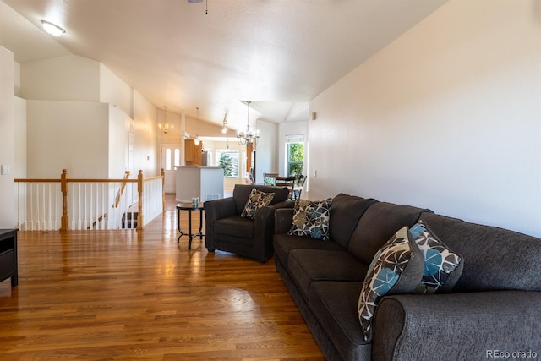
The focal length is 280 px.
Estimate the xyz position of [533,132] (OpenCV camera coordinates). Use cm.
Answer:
(141, -26, 149)

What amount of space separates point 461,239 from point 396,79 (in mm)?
1752

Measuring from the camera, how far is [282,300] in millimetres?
2471

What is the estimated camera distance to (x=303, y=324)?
83.0 inches

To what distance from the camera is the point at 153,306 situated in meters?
2.34

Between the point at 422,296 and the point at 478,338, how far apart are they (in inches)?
9.0

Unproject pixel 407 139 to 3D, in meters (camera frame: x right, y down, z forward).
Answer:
(1.25, -0.38, 2.51)

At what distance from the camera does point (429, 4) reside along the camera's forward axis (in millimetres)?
2084

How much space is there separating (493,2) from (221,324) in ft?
9.20

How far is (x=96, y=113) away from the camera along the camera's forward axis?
18.9 ft

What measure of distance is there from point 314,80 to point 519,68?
2.86m

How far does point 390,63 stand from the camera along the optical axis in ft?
9.16

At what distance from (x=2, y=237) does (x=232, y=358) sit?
240 centimetres

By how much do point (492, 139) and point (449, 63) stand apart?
0.69 m

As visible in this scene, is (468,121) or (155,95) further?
(155,95)

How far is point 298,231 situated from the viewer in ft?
9.59

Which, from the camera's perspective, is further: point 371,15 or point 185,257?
point 185,257

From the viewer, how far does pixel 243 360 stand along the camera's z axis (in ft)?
5.62

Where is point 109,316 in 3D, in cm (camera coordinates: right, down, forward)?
(-127, 107, 218)

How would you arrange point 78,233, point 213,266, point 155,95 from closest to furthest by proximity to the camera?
point 213,266
point 78,233
point 155,95

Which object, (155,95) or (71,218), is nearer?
(71,218)

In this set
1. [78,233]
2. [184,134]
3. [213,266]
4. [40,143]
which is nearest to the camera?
[213,266]

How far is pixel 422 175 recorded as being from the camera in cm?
234
